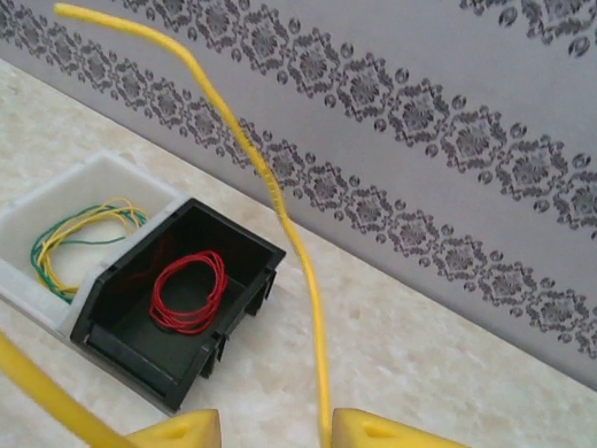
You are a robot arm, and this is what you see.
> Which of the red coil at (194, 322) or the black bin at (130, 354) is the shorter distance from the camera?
black bin
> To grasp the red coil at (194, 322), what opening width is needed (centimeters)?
7.3
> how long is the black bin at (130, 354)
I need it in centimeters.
18.6
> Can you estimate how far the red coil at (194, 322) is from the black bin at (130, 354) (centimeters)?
8.2
